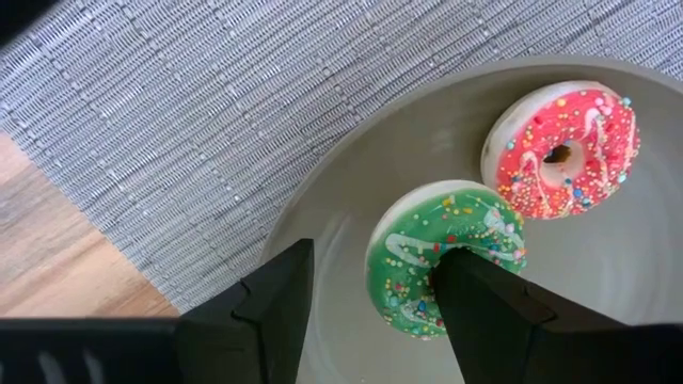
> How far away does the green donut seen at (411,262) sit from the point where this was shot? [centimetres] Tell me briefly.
Maybe 10.0cm.
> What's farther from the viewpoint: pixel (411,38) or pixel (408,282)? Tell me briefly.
My answer is pixel (411,38).
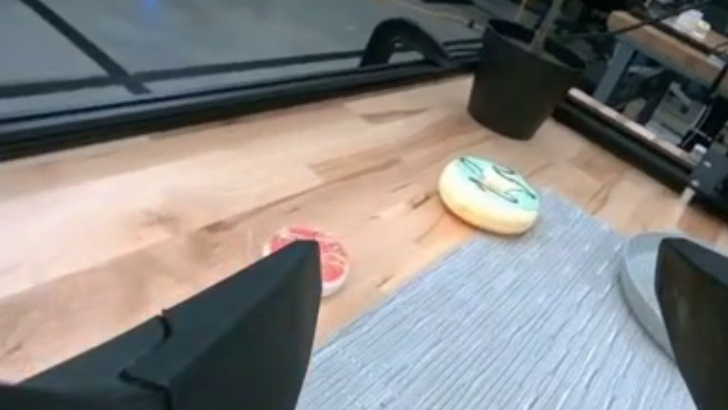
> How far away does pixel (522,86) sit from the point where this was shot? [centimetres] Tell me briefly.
Maybe 65.4cm.
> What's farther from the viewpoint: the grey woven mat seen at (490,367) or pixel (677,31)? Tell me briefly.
My answer is pixel (677,31).
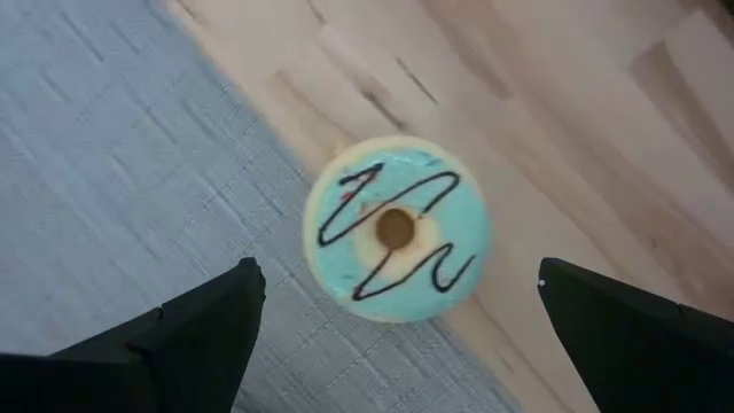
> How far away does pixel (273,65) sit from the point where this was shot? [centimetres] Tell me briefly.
Maybe 18.6cm.
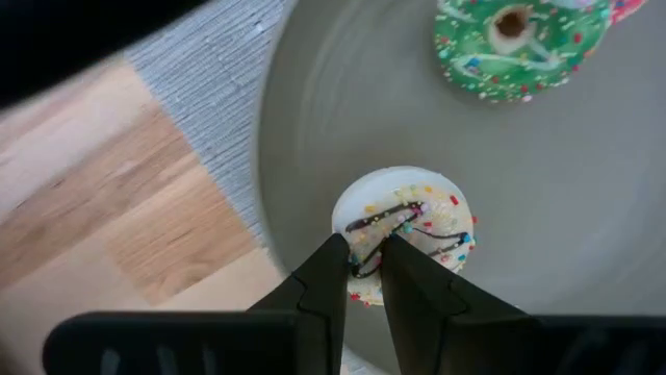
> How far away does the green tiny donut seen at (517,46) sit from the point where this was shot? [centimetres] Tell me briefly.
Maybe 10.4cm.
